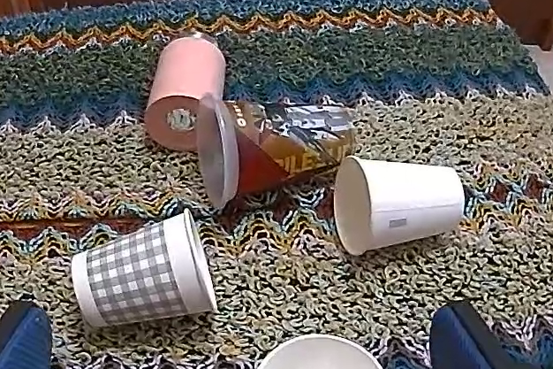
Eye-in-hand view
Query: To keep the pink cup at x=185, y=93 in view, which half of the photo should you cover, the left or right?
Result: right
Query: In photo terms, if a rope tied to the pink cup at x=185, y=93 is pulled leftwards, does the pink cup at x=185, y=93 move toward the centre or away from the centre?
Result: away from the centre
Query: If someone named the wrong side of the lidded printed cup at x=274, y=155 for the plain white cup at x=397, y=203 from the camera's view, which side would a correction say: left or right?
Result: right
Query: If the image were rotated 90 degrees counterclockwise, would the lidded printed cup at x=274, y=155 be above or below the checked cup at x=143, y=283?
Result: above
Query: Suppose the image is a map with north at the top. Is the pink cup at x=185, y=93 north of the checked cup at x=143, y=283?
Result: yes
Query: Rotate the picture so its right edge becomes the top. Is the plain white cup at x=397, y=203 now above or below the checked cup at x=143, y=283?
Result: above
